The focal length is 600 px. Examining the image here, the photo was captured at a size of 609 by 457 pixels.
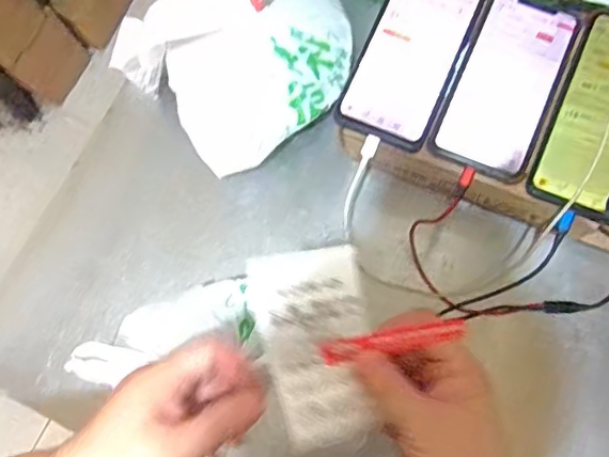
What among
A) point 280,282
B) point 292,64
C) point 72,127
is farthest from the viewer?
point 72,127

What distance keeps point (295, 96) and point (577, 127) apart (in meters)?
0.234

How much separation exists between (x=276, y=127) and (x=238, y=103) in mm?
40

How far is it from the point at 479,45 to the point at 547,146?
10.1cm

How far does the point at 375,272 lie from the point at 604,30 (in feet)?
0.895

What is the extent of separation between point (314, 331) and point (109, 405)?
4.99 inches

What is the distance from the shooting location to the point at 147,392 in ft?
1.110

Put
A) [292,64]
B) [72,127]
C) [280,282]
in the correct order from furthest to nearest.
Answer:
1. [72,127]
2. [292,64]
3. [280,282]

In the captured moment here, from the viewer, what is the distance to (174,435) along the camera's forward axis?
12.98 inches

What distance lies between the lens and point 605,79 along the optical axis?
0.470m

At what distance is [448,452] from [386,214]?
0.279m

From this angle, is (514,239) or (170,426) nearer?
(170,426)

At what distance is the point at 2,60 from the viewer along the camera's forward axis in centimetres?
122.8

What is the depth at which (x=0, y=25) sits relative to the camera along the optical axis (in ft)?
3.851

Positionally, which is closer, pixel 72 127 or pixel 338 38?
pixel 338 38

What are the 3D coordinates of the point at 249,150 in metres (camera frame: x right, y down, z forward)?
(-0.048, -0.069, 0.539)

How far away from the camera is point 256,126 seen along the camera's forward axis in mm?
537

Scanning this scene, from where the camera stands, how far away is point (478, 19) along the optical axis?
496 millimetres

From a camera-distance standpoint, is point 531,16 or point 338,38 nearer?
point 531,16

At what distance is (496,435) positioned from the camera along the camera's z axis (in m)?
0.305

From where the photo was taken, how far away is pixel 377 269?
536 mm

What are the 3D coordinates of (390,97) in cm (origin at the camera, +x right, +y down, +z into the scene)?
(7.0, -10.5, 48.6)

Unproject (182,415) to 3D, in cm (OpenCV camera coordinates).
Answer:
(-6.8, 10.5, 33.5)
